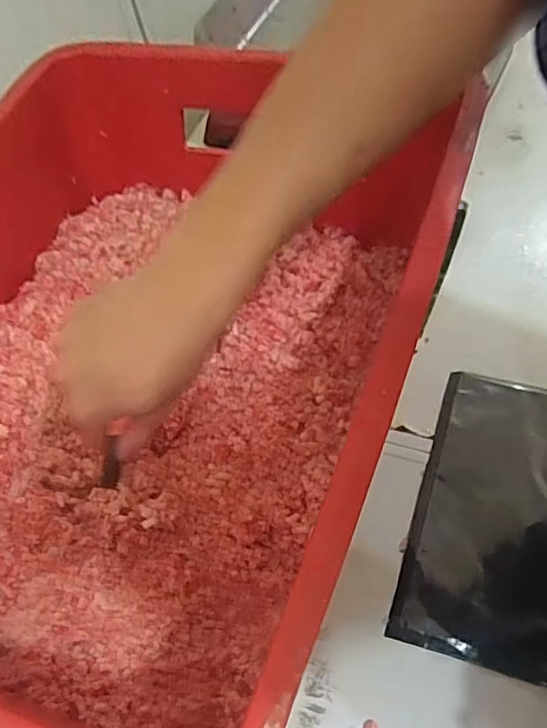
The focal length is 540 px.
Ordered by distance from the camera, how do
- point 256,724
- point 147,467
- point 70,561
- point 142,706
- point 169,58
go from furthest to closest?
point 169,58
point 147,467
point 70,561
point 142,706
point 256,724

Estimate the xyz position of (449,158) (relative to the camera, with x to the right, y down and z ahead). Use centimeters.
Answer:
(9.8, -10.8, 40.0)

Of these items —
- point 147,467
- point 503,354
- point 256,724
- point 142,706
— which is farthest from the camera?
point 503,354

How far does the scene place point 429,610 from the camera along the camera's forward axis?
0.459m

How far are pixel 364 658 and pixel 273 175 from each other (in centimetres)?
36.2

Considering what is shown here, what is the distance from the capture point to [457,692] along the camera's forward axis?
0.409 m

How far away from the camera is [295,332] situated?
54.4cm

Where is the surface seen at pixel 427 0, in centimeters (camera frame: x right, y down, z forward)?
(6.6, -15.7, 33.9)

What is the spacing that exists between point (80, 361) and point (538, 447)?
1.475 ft

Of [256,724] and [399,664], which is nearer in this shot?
[256,724]

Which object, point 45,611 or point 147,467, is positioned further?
point 147,467

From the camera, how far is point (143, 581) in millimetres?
406

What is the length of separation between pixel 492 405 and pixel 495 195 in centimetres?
33.4

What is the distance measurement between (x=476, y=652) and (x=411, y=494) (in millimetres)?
157

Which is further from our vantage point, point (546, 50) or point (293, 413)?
point (293, 413)

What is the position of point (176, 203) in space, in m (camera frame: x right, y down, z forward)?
(-0.100, -0.141, 0.591)

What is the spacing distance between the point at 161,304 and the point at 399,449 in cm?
33.2

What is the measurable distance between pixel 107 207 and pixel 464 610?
1.649ft

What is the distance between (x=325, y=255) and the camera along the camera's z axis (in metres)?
0.558

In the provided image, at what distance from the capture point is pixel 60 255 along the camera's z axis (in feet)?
1.757

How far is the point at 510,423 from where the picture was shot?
588 mm

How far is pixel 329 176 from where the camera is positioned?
0.348 m

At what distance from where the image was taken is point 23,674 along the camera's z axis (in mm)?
319
